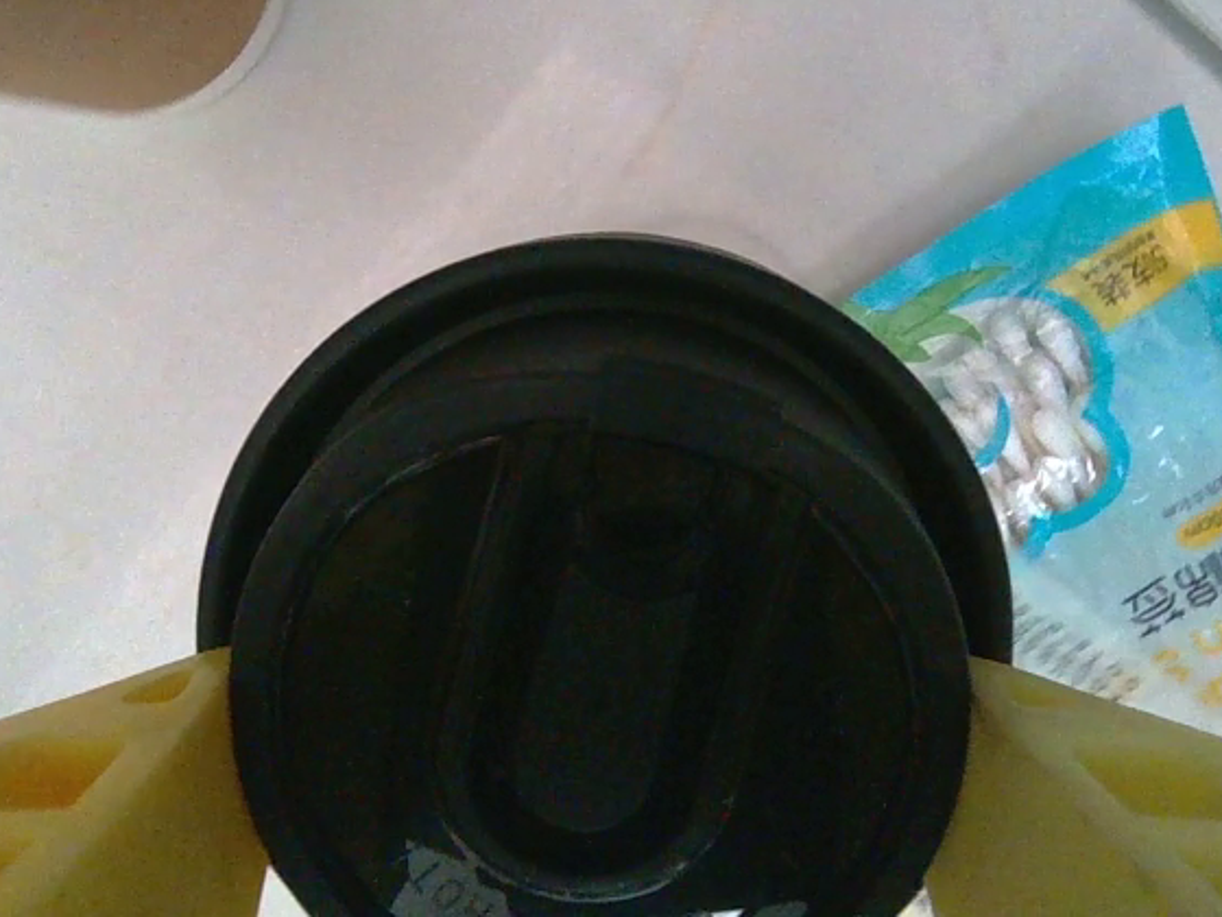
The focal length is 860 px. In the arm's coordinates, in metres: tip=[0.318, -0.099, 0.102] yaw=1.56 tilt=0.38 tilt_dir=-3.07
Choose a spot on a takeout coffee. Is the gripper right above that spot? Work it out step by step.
Takeout coffee: pixel (603, 614)
Spot straight below the gripper: (599, 699)
Error right in the picture ≈ 0.000 m
Error up in the picture ≈ 0.015 m
Picture right, in the arm's axes = (cos(yaw), sin(yaw)) = (cos(1.56), sin(1.56)) = (0.011, 1.000)
Picture up, in the arm's axes = (-sin(yaw), cos(yaw)) = (-1.000, 0.011)
Move = error right * picture right + error up * picture up = 0.000 * (0.011, 1.000) + 0.015 * (-1.000, 0.011) = (-0.015, 0.000) m
New position = tip + move = (0.318, -0.099) + (-0.015, 0.000) = (0.303, -0.099) m
Length of the move = sqrt((-0.015)^2 + 0.000^2) = 0.015 m
Lined up (within 0.02 m)? 0.015 < 0.02, so yes
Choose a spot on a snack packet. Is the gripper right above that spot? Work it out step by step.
Snack packet: pixel (1083, 418)
Spot straight below the gripper: (599, 699)
Error right in the picture ≈ 0.089 m
Error up in the picture ≈ 0.023 m
Picture right, in the arm's axes = (cos(yaw), sin(yaw)) = (cos(1.56), sin(1.56)) = (0.011, 1.000)
Picture up, in the arm's axes = (-sin(yaw), cos(yaw)) = (-1.000, 0.011)
Move = error right * picture right + error up * picture up = 0.089 * (0.011, 1.000) + 0.023 * (-1.000, 0.011) = (-0.022, 0.089) m
New position = tip + move = (0.318, -0.099) + (-0.022, 0.089) = (0.296, -0.010) m
Length of the move = sqrt((-0.022)^2 + 0.089^2) = 0.092 m
Lined up (within 0.02 m)? 0.092 >= 0.02, so no
